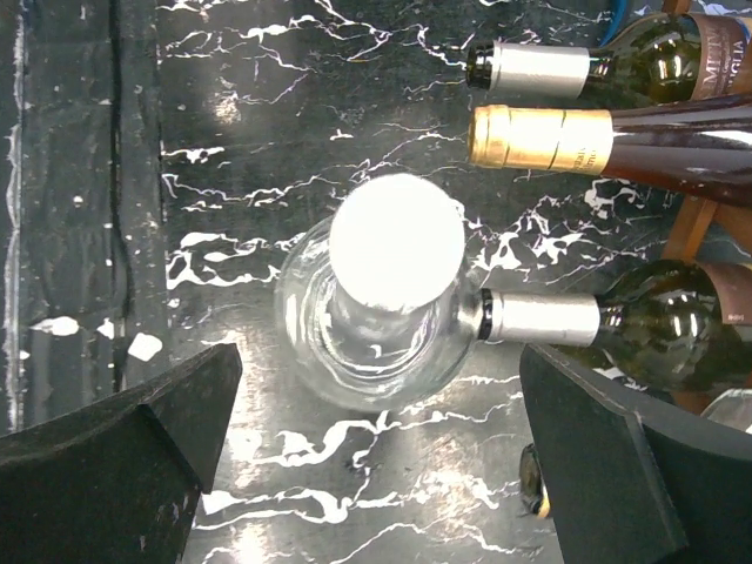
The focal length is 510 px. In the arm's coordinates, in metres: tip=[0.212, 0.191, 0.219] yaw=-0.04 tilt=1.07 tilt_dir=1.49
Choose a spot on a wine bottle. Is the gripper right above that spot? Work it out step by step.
Wine bottle: pixel (669, 61)
Spot straight below the gripper: (358, 373)
Gap right in the picture ≈ 0.172 m
Gap up in the picture ≈ 0.170 m
Picture right, in the arm's axes = (cos(yaw), sin(yaw)) = (cos(-0.04), sin(-0.04)) = (0.999, -0.040)
Picture up, in the arm's axes = (-sin(yaw), cos(yaw)) = (0.040, 0.999)
Move = gap right × picture right + gap up × picture up = 0.172 × (0.999, -0.040) + 0.170 × (0.040, 0.999) = (0.179, 0.163) m
New position = tip + move = (0.212, 0.191) + (0.179, 0.163) = (0.391, 0.354) m
Length of the move = √(0.179² + 0.163²) = 0.242 m
Lined up (within 0.02 m)? 0.242 ≥ 0.02, so no
